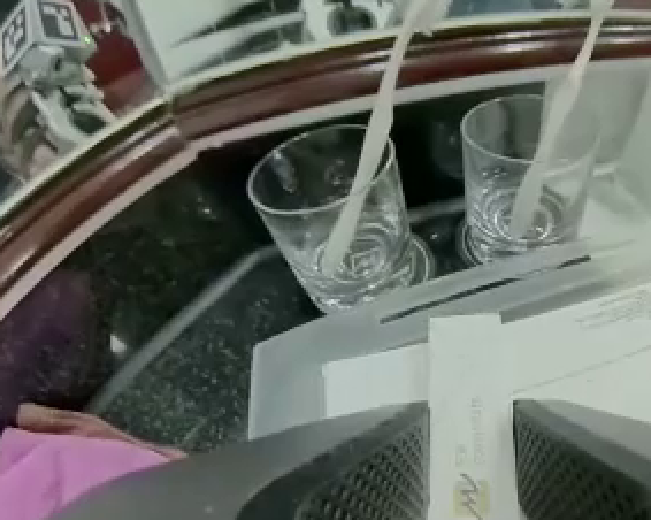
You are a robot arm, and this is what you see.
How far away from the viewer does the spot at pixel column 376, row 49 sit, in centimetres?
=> 17.1 cm.
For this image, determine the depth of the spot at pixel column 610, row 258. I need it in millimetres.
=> The depth is 124 mm.
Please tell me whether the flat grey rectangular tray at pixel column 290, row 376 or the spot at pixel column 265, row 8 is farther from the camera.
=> The spot at pixel column 265, row 8.
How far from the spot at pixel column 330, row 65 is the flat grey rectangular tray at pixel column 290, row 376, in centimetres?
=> About 16.0 cm.
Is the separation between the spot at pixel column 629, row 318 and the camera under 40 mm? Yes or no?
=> no
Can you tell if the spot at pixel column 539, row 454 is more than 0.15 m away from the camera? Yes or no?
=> no
